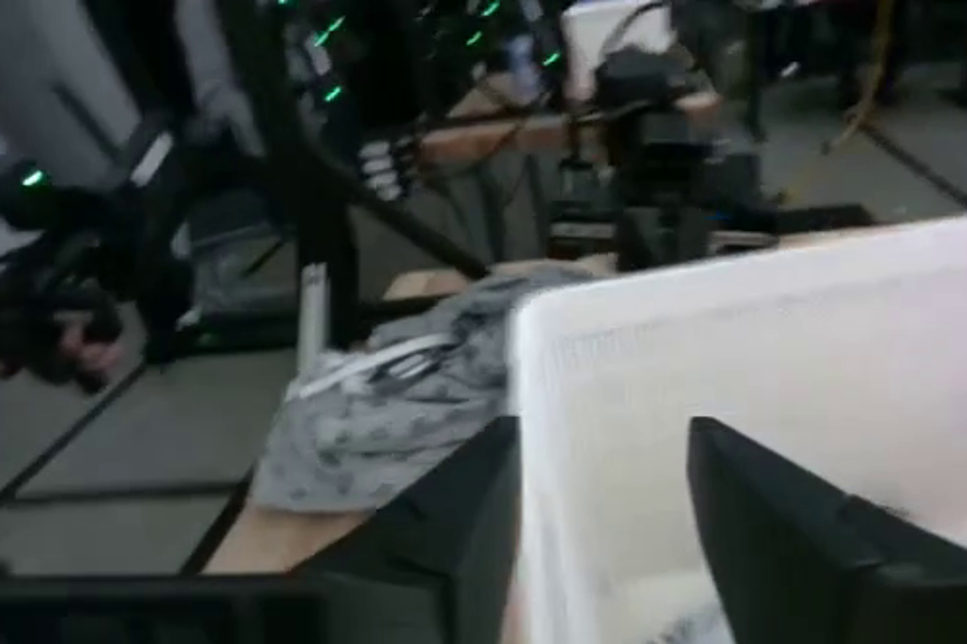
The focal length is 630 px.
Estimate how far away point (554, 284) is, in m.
0.549
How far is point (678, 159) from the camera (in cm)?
47.4
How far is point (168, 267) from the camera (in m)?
0.748
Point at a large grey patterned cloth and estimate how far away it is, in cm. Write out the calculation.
Pixel: (361, 434)
Edge pixels: (257, 504), (572, 268)
Size in the image = sqrt((572 - 257)**2 + (504 - 268)**2) = 394 px
True size ~ 32.9 cm
Depth = focal length * true size / size in the image = 630 * 32.9 / 394 = 52.6 cm
